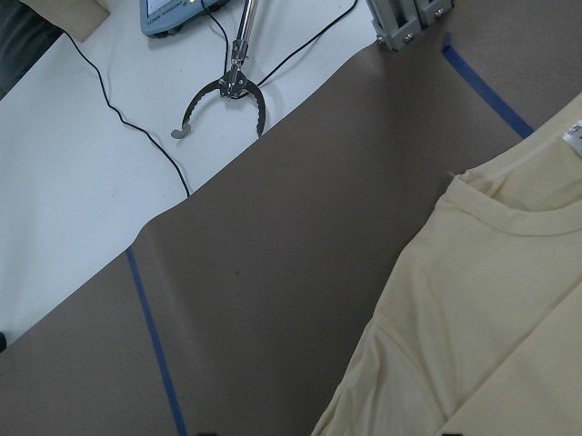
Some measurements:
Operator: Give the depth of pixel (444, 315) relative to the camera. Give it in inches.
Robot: Close to 12.5in.
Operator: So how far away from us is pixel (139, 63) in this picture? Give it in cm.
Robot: Roughly 74.0cm from the viewpoint.
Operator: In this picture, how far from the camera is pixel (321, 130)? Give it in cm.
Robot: I'd say 40.8cm.
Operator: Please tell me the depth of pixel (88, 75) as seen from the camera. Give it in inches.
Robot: Looks like 31.8in.
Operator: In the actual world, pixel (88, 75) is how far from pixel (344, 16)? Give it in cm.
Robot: Around 53.1cm, point to point.
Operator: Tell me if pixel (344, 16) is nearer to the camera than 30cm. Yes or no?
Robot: no
